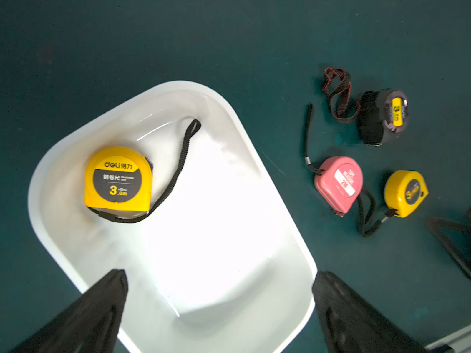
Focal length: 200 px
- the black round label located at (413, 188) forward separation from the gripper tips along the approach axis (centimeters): 17
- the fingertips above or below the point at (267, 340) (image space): above
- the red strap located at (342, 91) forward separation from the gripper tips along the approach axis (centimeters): 21
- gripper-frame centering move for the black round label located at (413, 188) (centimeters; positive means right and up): (27, -6)
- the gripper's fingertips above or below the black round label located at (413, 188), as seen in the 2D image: below
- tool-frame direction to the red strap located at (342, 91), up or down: up
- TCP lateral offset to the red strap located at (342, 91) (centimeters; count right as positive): 16
